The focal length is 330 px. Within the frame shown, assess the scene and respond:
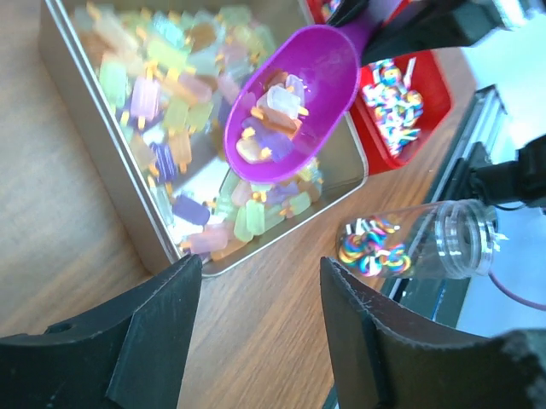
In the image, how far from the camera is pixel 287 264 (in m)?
0.292

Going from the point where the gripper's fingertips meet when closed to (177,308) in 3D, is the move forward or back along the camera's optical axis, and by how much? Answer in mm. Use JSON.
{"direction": "back", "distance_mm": 39}

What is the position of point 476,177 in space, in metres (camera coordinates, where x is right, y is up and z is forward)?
(0.311, 0.047, 0.518)

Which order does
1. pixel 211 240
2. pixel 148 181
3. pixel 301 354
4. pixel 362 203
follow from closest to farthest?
pixel 148 181 < pixel 211 240 < pixel 301 354 < pixel 362 203

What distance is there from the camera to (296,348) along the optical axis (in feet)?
0.928

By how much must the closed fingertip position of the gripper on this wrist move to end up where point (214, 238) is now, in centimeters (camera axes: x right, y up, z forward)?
(-3.8, 0.2, 9.5)

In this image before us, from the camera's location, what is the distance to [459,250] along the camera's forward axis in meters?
0.256

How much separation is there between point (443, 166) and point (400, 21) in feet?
1.130

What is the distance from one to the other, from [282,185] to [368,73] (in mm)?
218

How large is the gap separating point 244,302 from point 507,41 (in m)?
0.705

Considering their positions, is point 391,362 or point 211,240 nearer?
point 391,362

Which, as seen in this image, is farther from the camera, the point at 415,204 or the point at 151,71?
the point at 415,204

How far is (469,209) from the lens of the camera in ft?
0.854

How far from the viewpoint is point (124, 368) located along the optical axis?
7.1 cm

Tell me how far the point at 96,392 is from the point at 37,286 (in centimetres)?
15.7

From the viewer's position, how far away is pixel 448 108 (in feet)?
1.353

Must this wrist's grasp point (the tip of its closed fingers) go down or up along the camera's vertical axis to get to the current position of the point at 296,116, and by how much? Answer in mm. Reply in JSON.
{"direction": "up", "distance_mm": 80}

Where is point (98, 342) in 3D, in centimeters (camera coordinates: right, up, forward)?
(-3.3, -2.5, 6.1)

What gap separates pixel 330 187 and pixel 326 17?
192 millimetres

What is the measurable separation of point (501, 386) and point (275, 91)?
0.188 m

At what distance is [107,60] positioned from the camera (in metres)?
0.214

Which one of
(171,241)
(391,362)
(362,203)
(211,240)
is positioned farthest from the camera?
(362,203)

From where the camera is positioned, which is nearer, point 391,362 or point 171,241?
point 391,362

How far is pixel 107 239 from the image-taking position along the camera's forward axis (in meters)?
0.207

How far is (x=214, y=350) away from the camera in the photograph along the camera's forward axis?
0.783 ft

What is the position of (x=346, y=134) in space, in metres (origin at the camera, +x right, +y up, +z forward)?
(0.059, 0.063, 0.286)

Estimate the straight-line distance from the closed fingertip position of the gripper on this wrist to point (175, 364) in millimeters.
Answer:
55
